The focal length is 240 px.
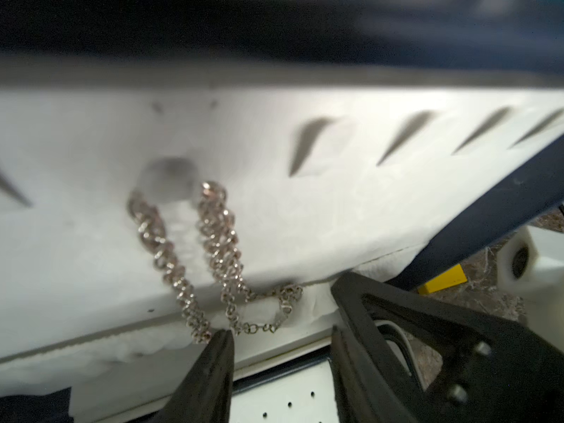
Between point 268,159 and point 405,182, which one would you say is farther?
point 405,182

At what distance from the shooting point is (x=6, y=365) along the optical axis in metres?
0.091

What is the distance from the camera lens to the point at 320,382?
0.149m

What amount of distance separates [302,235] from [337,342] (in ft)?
0.135

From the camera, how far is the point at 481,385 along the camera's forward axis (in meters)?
0.088

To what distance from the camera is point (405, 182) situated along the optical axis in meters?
0.073

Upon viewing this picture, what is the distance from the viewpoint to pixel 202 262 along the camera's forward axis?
0.076m

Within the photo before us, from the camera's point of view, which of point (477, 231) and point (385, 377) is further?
point (477, 231)

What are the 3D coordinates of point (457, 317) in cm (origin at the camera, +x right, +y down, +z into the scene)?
(7.8, 4.4, 10.7)

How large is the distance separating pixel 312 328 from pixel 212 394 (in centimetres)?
10.0

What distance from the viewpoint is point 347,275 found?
0.136 metres

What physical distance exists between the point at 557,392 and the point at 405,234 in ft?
0.223

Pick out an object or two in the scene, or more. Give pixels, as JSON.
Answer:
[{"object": "silvery jewelry chain", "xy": [220, 249]}]

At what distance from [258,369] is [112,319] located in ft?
0.285

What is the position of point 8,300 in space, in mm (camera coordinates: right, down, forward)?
(-71, 22, 62)

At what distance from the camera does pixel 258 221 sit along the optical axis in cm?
6.8

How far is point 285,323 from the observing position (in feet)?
0.421

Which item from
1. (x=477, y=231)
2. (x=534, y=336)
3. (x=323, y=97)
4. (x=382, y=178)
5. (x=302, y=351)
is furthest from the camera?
(x=302, y=351)
